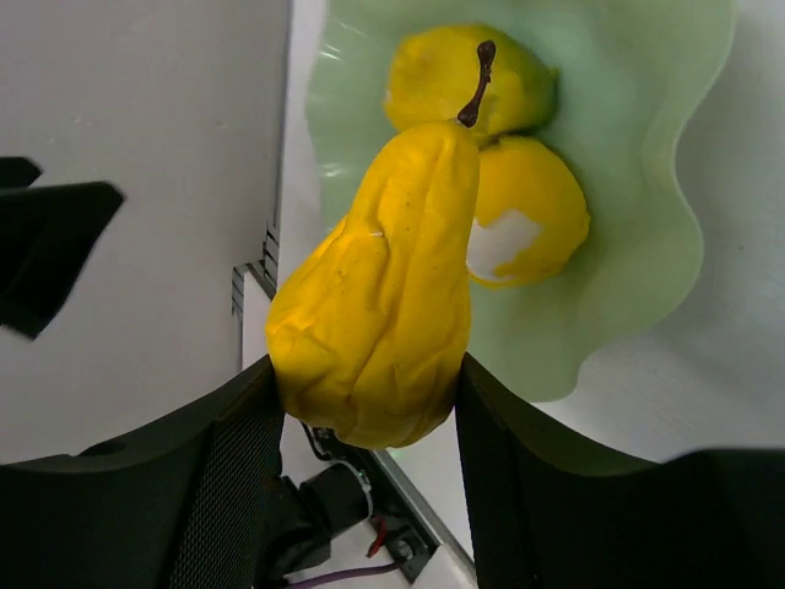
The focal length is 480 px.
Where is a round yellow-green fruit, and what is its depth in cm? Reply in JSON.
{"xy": [532, 220], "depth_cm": 19.5}
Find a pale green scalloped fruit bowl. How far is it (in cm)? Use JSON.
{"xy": [639, 61], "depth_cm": 18.3}
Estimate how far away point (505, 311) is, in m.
0.264
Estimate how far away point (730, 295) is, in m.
0.191
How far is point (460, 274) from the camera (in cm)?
12.7
